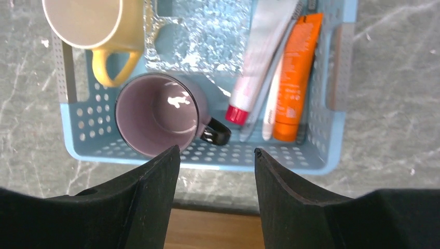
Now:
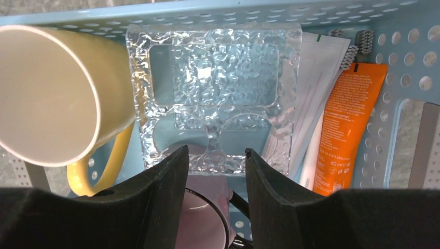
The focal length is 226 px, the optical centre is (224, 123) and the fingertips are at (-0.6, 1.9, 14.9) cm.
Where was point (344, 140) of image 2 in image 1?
[295, 71]
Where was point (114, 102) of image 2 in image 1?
[131, 14]
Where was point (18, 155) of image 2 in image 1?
[55, 31]
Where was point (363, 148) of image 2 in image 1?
[312, 82]
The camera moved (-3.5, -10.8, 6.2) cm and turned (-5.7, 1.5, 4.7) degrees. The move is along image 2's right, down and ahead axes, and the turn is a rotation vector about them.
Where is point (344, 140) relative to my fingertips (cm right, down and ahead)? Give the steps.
Same point in image 1: (295, 71)
Lens distortion: small
With the camera's turn undone = (295, 71) rotated by (5.7, -1.5, -4.7) degrees = (285, 42)
Disparity in y = 42 - 140 = -98 px
Pixels from centre = 42 - 123 = -81 px
Depth = (focal length × move down - pixels from centre × move ahead) / disparity = (226 × (-10.8) - (-81) × 6.2) / (-98) = (-2440.8 - (-502.2)) / (-98) = -1938.6 / (-98) = 19.8 cm
Right of the camera ≈ 10.7 cm
Down from the camera ≈ 1.5 cm
From the fingertips = (right, down, depth) - fingertips = (10.7, 1.5, 19.8) - (-0.6, 1.9, 14.9) = (11.3, -0.4, 4.9) cm
Between the fingers? no
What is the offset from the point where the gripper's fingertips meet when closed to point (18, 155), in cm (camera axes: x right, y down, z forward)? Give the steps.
Same point in image 1: (55, 31)
Lens distortion: small
With the camera's turn undone = (55, 31) rotated by (5.7, -1.5, -4.7) degrees = (29, 17)
Disparity in y = 17 - 155 = -138 px
Pixels from centre = 17 - 123 = -106 px
Depth = (focal length × move down - pixels from centre × move ahead) / disparity = (226 × (-10.8) - (-106) × 6.2) / (-138) = (-2440.8 - (-657.2)) / (-138) = -1783.6 / (-138) = 12.9 cm
Right of the camera = (x - centre x) × depth / focal length = (18 - 224) × 12.9 / 226 = -11.8 cm
Down from the camera = (y - centre y) × depth / focal length = (155 - 123) × 12.9 / 226 = 1.8 cm
From the fingertips = (right, down, depth) - fingertips = (-11.8, 1.8, 12.9) - (-0.6, 1.9, 14.9) = (-11.2, -0.1, -2.0) cm
Between the fingers? no
